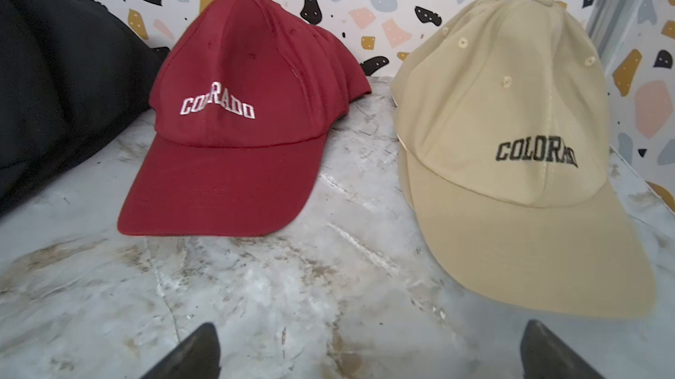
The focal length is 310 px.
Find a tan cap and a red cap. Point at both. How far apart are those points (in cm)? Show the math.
Tan cap: at (501, 89), depth ≈ 25.0 cm
Red cap: at (257, 81), depth ≈ 27.8 cm
Offset in the image plane ≈ 21.0 cm
Depth offset = 27.8 − 25.0 = 2.8 cm
Total distance = √(offset in the image plane² + depth offset²) = √(21.0² + 2.8²) = 21.2 cm
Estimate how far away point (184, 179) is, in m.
0.24
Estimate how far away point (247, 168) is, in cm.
25.3
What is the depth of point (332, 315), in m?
0.19
